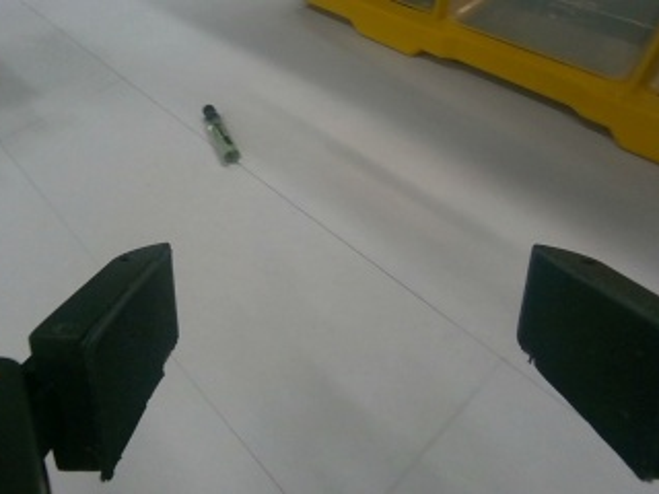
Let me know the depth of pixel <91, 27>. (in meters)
It's 0.361 meters away.
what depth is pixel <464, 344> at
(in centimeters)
18.4 centimeters, roughly.
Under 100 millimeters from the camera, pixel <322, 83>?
no
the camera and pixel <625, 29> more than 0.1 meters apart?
yes
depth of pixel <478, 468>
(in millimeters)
It's 157 millimeters away.
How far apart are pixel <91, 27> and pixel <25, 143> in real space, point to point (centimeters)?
That's roughly 14.7 centimeters.
